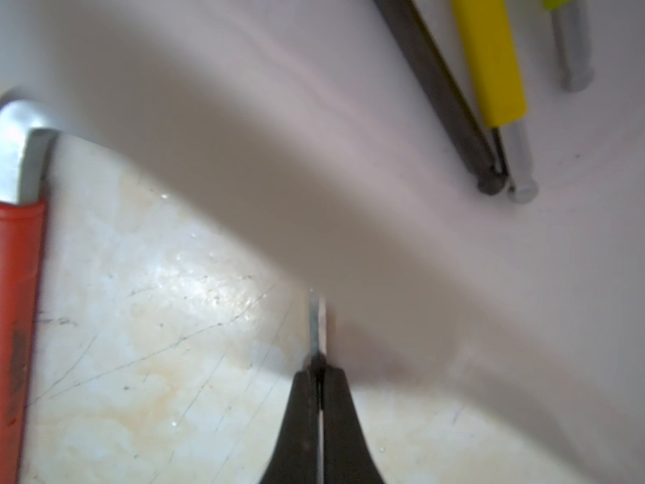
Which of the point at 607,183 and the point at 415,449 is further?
the point at 415,449

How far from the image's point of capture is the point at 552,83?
70mm

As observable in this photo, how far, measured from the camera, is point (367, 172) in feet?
0.244

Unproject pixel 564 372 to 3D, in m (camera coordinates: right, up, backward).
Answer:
(0.083, -0.042, -0.095)

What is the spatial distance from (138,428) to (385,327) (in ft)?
0.331

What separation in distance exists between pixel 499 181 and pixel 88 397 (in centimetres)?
15.3

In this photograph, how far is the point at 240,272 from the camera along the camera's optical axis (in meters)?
0.084

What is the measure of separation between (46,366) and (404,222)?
0.436 ft

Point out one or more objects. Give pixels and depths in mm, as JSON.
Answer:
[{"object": "thin hex key", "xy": [318, 323], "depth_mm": 89}]

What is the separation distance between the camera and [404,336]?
91 mm

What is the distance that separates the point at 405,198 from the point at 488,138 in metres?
0.026

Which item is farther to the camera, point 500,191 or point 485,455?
point 485,455

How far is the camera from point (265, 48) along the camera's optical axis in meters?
0.065

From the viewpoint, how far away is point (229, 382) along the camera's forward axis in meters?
0.097

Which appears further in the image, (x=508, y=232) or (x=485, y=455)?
(x=485, y=455)

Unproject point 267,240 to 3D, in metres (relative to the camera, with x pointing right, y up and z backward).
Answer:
(-0.017, 0.001, -0.081)

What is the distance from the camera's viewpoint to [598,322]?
0.090 m

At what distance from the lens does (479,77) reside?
6.8cm
